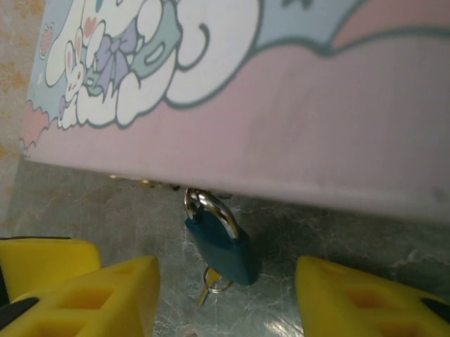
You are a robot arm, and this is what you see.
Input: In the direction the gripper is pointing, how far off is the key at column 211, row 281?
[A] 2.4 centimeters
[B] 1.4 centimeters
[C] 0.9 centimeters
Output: [A]
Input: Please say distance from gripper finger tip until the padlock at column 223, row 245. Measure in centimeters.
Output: 0.9 centimeters.
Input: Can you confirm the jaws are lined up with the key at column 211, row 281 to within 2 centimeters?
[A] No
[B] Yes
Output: [A]
